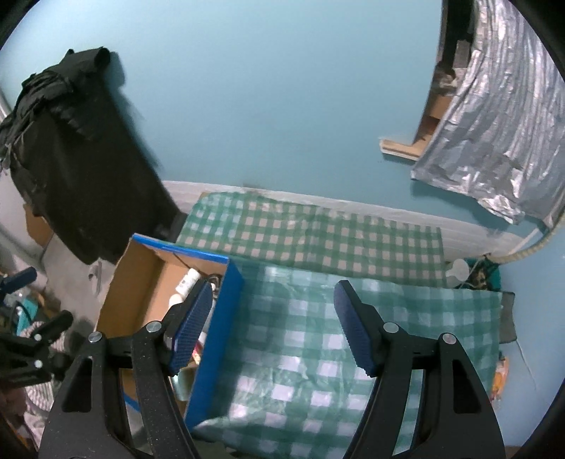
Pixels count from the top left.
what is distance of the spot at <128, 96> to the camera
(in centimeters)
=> 60 cm
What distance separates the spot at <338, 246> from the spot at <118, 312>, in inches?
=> 29 in
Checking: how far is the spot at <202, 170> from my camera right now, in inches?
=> 36 in
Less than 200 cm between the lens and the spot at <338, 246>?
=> Yes
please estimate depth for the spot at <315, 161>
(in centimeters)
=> 72 cm
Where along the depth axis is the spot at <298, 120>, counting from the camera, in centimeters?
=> 60 cm
